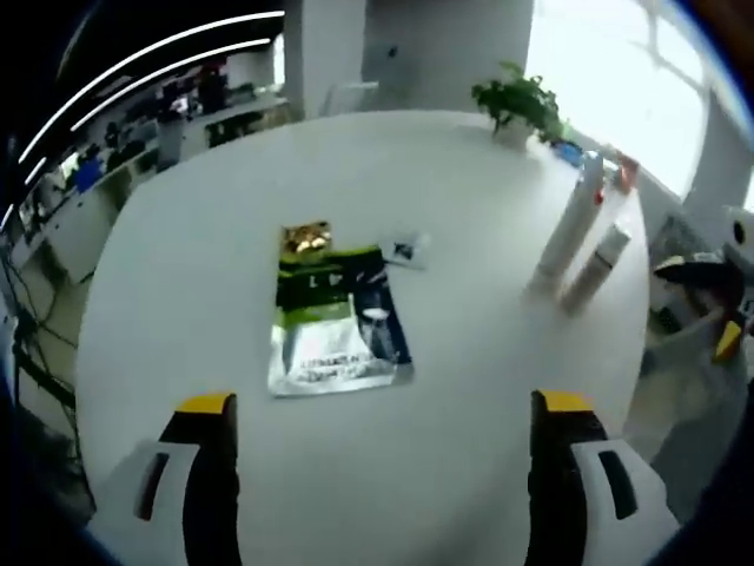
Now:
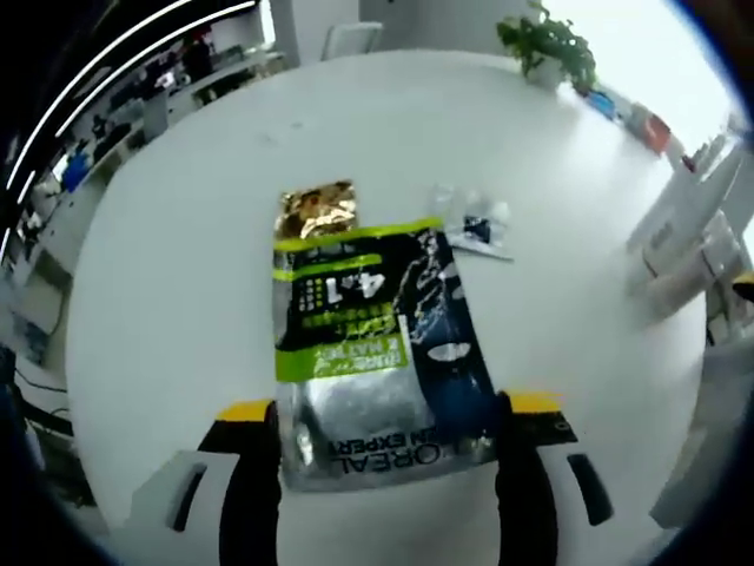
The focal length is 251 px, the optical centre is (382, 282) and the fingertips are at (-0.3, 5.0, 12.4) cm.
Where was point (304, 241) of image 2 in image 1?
[297, 256]
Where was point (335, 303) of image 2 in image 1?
[313, 288]
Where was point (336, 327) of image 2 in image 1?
[311, 301]
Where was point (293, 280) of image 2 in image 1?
[289, 277]
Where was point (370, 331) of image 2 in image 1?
[331, 302]
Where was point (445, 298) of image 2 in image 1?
[378, 288]
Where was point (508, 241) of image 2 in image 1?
[425, 258]
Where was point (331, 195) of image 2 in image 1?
[315, 229]
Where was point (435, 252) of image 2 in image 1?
[375, 264]
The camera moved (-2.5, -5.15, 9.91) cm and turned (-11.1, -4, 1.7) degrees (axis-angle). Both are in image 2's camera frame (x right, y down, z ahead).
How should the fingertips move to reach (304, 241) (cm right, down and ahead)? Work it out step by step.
Match in image 1: (297, 256)
Lens distortion: small
Corrected for the turn = (297, 256) rotated by (11.1, 4, -1.7) degrees = (312, 209)
Parallax in y = 209 - 241 = -32 px
Pixels from centre = 209 - 282 = -73 px
Depth = (focal length · move down - pixels from centre · move ahead) / parallax = (251 · (-5.15) - (-73) · 9.91) / (-32) = (-1292.65 - (-723.43)) / (-32) = -569.22 / (-32) = 17.8 cm
Right of the camera ≈ -5.8 cm
Down from the camera ≈ -3.0 cm
From the fingertips = (right, down, depth) - fingertips = (-5.8, -3.0, 17.8) - (-0.3, 5.0, 12.4) = (-5.5, -8.0, 5.4) cm
If I closed now, would that point be between the fingertips? no
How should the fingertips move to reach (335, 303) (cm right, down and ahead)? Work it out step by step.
Match in image 1: (313, 288)
Lens distortion: small
Corrected for the turn = (313, 288) rotated by (11.1, 4, -1.7) degrees = (330, 241)
Parallax in y = 241 - 303 = -62 px
Pixels from centre = 241 - 282 = -41 px
Depth = (focal length · move down - pixels from centre · move ahead) / parallax = (251 · (-5.15) - (-41) · 9.91) / (-62) = (-1292.65 - (-406.31)) / (-62) = -886.34 / (-62) = 14.3 cm
Right of the camera = (x - centre x) · depth / focal length = (335 - 382) · 14.3 / 251 = -2.7 cm
Down from the camera = (y - centre y) · depth / focal length = (303 - 282) · 14.3 / 251 = 1.2 cm
From the fingertips = (right, down, depth) - fingertips = (-2.7, 1.2, 14.3) - (-0.3, 5.0, 12.4) = (-2.4, -3.8, 1.9) cm
If I closed now, would that point be between the fingertips? no
